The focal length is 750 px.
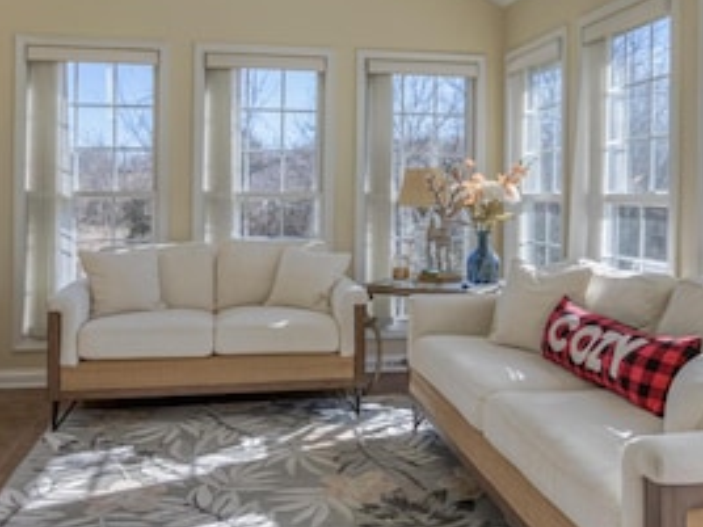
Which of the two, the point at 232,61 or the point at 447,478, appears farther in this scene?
the point at 232,61

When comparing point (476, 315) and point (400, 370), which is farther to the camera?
point (400, 370)

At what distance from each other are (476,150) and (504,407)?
2.97 meters

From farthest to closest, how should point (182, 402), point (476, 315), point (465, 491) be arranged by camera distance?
point (182, 402)
point (476, 315)
point (465, 491)

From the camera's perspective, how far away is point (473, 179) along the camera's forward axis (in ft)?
14.7

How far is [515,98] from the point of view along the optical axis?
504cm

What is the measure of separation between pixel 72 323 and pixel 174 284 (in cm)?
74

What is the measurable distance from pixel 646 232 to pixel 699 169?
627mm

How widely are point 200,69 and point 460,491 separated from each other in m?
3.17

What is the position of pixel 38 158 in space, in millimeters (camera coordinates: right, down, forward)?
(-1998, -695, 4881)

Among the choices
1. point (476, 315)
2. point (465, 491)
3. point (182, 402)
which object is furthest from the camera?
point (182, 402)

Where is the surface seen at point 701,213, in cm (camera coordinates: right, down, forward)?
(148, -22, 305)

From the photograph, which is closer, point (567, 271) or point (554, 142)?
point (567, 271)

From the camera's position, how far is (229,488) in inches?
129

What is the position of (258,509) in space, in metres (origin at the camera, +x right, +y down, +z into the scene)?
(-0.35, 0.94, 3.06)

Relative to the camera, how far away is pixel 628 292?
10.2ft

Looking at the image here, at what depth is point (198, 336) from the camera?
4132 mm

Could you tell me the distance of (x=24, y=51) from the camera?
15.6 feet

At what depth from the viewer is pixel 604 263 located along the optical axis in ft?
13.0

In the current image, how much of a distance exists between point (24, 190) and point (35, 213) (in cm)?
16

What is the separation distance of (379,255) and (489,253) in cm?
97

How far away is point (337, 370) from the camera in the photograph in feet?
14.1

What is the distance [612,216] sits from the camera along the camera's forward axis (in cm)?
394
